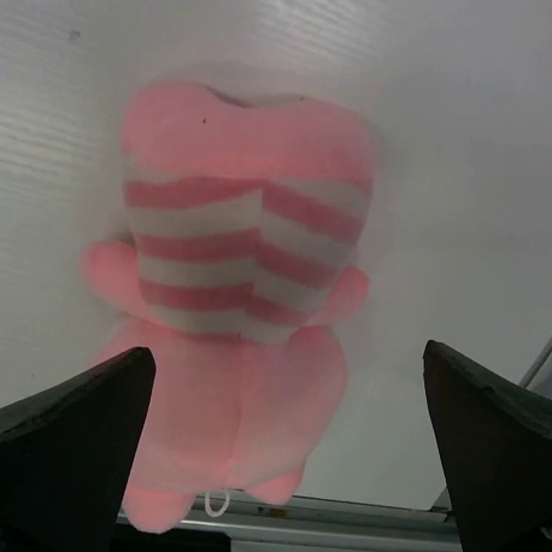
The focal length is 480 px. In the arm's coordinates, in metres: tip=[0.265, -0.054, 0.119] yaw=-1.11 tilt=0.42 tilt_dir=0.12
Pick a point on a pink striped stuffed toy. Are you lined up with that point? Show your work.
Pink striped stuffed toy: at (246, 198)
Where the gripper would land: (277, 309)
Offset right in the picture ≈ -0.008 m
Offset up in the picture ≈ 0.042 m
Picture right, in the arm's axes = (cos(yaw), sin(yaw)) = (cos(-1.11), sin(-1.11)) = (0.445, -0.896)
Picture up, in the arm's axes = (-sin(yaw), cos(yaw)) = (0.896, 0.445)
Move = offset right × picture right + offset up × picture up = -0.008 × (0.445, -0.896) + 0.042 × (0.896, 0.445) = (0.034, 0.026) m
Goal = tip + move = (0.265, -0.054) + (0.034, 0.026) = (0.299, -0.028) m
Length of the move = √(0.034² + 0.026²) = 0.043 m
Lined up (within 0.02 m)? 0.043 ≥ 0.02, so no
